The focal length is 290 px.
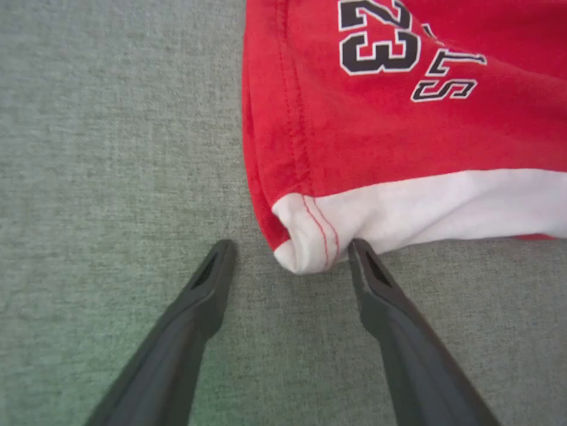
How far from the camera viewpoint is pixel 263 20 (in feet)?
0.373

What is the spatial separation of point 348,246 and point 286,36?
8.6 cm

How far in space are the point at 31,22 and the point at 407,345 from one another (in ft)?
0.538

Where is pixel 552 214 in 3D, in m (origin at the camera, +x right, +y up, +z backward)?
(0.119, -0.001, -0.119)

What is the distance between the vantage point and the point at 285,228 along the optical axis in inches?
3.98

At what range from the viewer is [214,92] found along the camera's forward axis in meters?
0.112

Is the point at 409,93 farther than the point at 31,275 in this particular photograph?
Yes

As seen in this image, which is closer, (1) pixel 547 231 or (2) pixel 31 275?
(2) pixel 31 275

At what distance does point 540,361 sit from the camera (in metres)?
0.120

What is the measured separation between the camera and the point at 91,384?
89 millimetres

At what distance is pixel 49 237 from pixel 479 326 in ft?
0.523

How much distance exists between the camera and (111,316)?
0.302 feet

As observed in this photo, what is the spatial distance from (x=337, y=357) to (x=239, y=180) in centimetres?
7.2

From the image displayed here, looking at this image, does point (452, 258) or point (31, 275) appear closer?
point (31, 275)

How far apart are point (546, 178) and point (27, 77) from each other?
0.210m

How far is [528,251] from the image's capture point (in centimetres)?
12.7

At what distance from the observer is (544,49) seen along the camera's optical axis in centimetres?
13.7

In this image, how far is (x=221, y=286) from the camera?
0.283ft

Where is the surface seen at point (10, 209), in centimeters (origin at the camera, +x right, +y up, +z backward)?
(-8.4, 0.1, -9.2)

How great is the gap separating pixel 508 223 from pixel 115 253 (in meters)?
0.149

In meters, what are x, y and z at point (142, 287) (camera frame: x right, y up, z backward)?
(-0.044, -0.023, -0.095)
